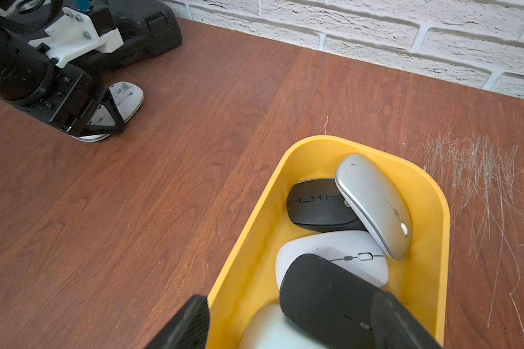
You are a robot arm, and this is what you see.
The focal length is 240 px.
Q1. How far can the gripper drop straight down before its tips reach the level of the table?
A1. To bring its tips level with the table, the hand must descend 6.3 in.

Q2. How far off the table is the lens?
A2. The lens's height over the table is 10.5 in.

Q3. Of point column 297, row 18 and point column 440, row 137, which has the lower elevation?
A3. The one that's lower is point column 440, row 137.

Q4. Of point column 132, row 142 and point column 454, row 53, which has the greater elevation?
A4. The one that's higher is point column 454, row 53.

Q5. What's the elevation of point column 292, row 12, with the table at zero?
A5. Point column 292, row 12 is 1.7 in above the table.

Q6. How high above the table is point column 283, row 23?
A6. Measured up from the table, point column 283, row 23 is at 0.9 in.

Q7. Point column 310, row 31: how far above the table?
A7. Relative to the table, the height of point column 310, row 31 is 0.8 in.

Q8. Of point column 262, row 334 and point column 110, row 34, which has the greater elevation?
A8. The one that's higher is point column 110, row 34.

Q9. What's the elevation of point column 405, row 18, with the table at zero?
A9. Point column 405, row 18 is 2.8 in above the table.

